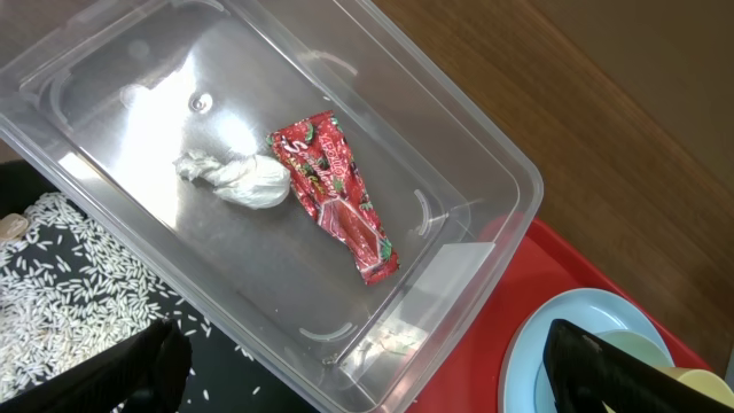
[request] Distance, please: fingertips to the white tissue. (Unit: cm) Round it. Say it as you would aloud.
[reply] eighteen centimetres
